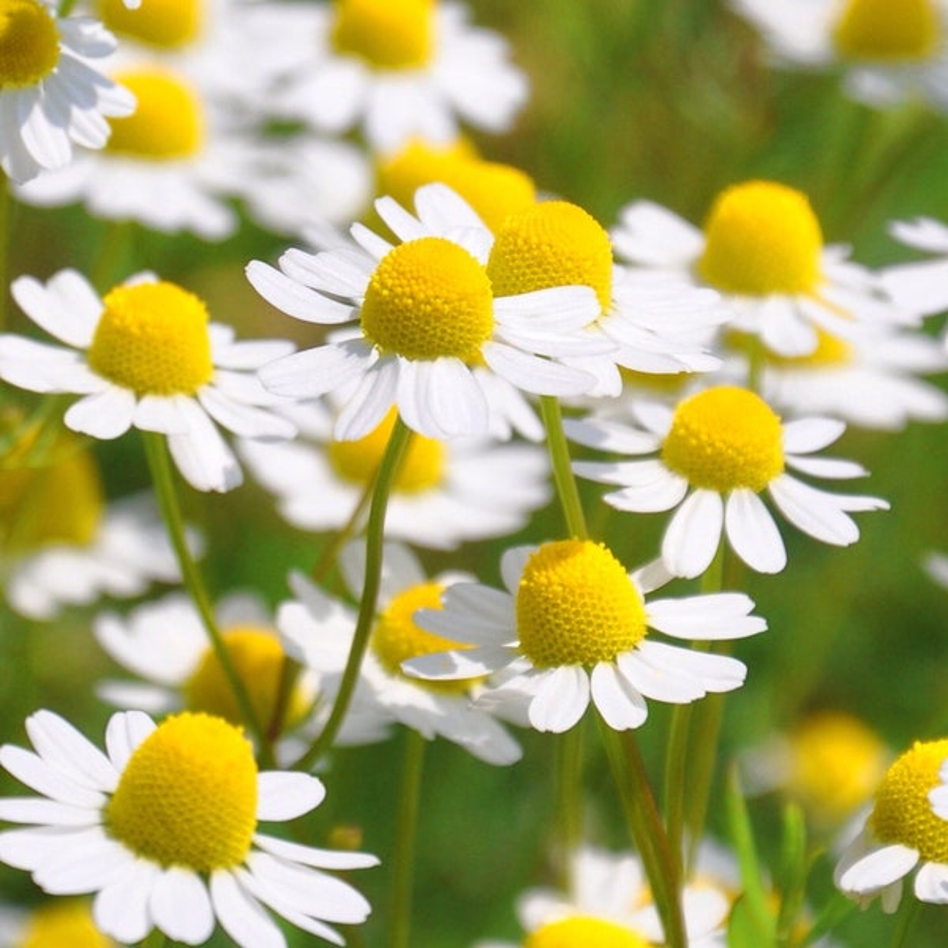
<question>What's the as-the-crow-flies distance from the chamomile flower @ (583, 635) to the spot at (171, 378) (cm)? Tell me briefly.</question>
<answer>Straight line: 4cm.</answer>
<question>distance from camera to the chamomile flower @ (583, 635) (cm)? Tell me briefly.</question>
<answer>Around 18cm.</answer>
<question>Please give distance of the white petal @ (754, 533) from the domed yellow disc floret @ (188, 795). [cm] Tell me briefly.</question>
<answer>4cm</answer>
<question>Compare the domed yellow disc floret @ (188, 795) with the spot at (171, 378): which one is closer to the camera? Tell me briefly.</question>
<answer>Closer: the domed yellow disc floret @ (188, 795)</answer>
